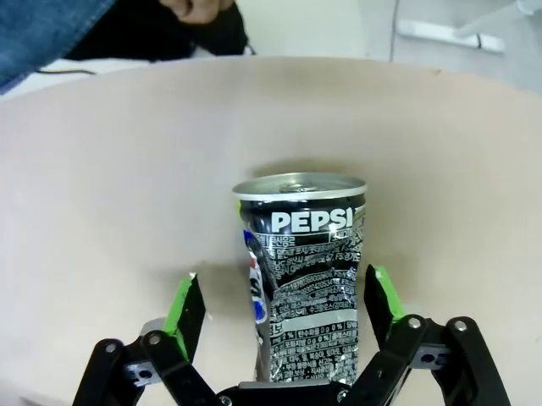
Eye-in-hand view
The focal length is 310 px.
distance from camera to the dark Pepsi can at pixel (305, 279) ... 4 inches
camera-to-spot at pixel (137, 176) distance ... 6 inches
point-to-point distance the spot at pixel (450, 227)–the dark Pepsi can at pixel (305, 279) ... 3 inches
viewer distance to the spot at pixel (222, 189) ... 6 inches
